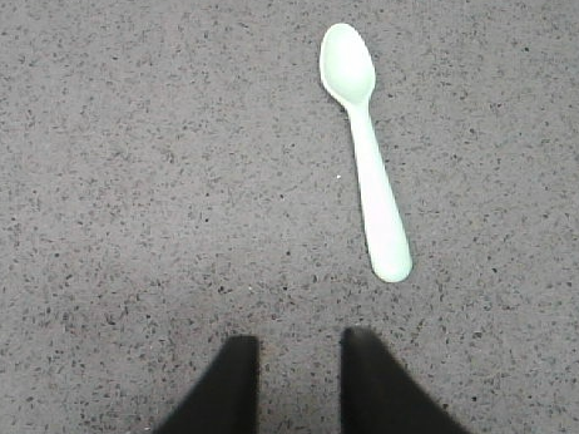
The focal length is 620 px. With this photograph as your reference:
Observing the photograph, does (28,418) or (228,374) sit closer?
(228,374)

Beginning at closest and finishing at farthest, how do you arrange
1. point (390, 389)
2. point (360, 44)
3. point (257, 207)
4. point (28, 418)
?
point (390, 389) < point (28, 418) < point (257, 207) < point (360, 44)

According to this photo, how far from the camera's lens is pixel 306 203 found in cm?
34.6

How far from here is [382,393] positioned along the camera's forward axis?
0.091 meters

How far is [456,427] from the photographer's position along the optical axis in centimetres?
8.3

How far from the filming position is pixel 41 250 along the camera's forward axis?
1.067ft

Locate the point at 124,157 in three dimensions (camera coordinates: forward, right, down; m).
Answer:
(0.347, -0.092, -0.033)

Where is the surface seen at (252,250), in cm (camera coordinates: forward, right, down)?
(33.4, -2.0, 1.8)

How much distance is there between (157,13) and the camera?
38.2 centimetres

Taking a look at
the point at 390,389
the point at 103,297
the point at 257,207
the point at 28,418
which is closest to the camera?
the point at 390,389

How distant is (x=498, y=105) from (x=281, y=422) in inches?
8.97

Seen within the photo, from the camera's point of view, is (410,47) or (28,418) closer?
(28,418)

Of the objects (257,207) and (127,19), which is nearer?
(257,207)

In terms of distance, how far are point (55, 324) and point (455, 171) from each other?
9.19 inches

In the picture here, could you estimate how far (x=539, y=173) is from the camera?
365mm

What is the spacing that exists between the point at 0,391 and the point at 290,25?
260mm

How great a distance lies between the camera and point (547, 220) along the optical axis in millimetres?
355

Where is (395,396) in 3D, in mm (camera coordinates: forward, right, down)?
(91, 16, 26)

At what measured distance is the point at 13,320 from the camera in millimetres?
312

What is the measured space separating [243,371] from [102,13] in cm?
33.4

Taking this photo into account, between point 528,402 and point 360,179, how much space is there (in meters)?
0.145

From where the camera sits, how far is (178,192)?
1.123 feet

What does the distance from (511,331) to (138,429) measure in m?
0.198
